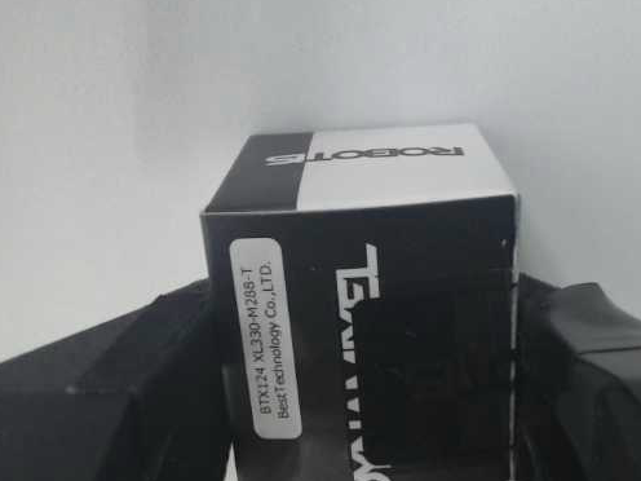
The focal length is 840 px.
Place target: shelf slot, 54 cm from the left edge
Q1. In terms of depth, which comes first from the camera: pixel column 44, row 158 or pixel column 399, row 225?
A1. Pixel column 399, row 225.

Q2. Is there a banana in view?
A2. No, there isn't.

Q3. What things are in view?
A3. A black and white box with a white label, two dark gripper fingers and a pale surface.

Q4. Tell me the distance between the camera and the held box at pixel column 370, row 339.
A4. 5.2 inches.

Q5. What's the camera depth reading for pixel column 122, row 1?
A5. 6.6 inches.

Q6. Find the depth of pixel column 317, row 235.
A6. 5.0 inches.

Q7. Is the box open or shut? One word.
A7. Shut

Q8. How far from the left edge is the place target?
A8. 54 cm

